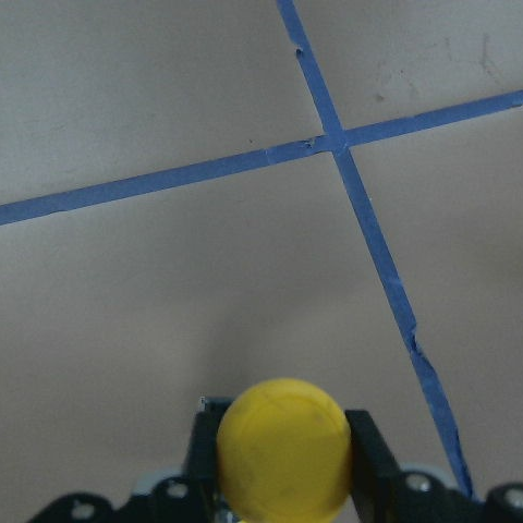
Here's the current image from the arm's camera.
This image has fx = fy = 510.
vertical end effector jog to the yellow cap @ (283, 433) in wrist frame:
Up: 1.4 cm
